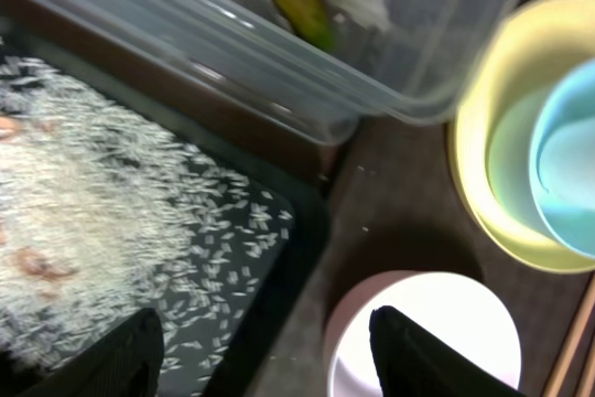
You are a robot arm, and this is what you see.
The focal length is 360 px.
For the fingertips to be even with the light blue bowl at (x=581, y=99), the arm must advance 0.163 m.
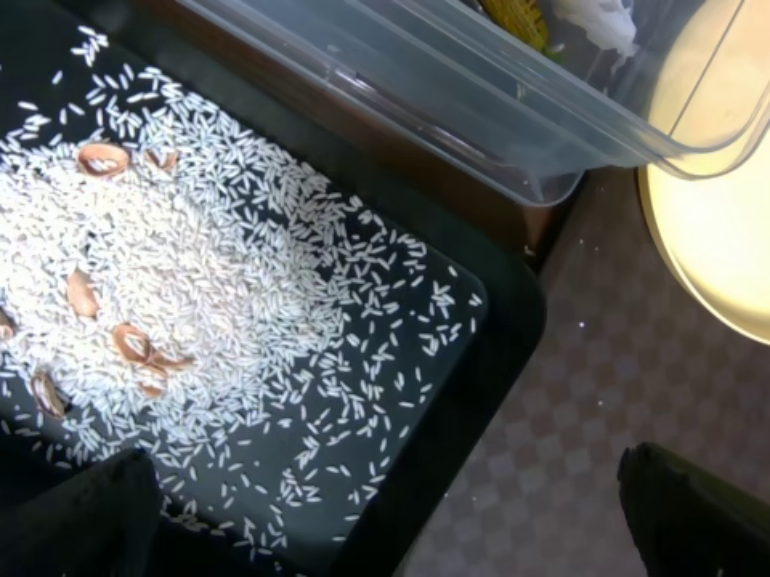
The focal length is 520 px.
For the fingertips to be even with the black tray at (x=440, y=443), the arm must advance 0.110 m.
